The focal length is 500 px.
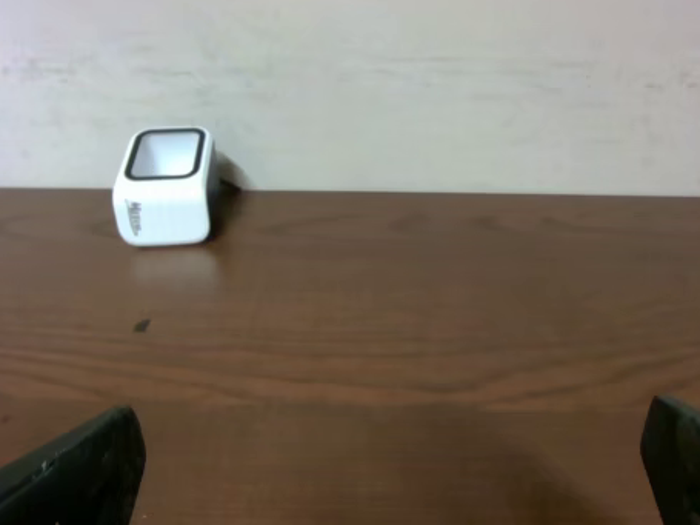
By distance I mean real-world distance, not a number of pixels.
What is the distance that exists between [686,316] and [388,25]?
396 millimetres

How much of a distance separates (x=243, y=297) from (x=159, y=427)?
139 mm

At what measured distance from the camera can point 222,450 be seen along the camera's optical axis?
0.961 ft

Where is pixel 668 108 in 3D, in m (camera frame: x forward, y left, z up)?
(0.534, -0.357, 0.173)

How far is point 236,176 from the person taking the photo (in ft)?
2.05

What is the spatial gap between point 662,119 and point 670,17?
0.348 feet

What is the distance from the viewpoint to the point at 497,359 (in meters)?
0.35

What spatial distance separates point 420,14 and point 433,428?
1.368ft

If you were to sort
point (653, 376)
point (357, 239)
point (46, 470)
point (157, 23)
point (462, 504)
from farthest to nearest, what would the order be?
point (157, 23), point (357, 239), point (653, 376), point (462, 504), point (46, 470)

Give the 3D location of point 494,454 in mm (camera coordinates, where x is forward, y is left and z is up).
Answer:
(279, -83, -110)

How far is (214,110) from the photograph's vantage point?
1.919ft

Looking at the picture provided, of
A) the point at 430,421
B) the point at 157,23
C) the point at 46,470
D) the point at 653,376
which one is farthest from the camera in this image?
the point at 157,23

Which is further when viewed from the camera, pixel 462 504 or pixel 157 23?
pixel 157 23

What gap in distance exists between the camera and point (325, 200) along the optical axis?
595 millimetres

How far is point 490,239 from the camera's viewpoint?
0.50m

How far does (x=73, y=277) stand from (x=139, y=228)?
72mm

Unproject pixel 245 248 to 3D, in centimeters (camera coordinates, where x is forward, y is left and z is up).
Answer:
(50.0, 10.2, 1.4)

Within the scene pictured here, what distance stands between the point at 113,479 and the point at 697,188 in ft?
2.25

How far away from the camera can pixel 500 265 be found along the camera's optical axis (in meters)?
0.46

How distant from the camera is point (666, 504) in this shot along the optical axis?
0.08 m

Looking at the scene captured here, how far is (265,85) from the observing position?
22.23 inches

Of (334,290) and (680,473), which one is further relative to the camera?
(334,290)
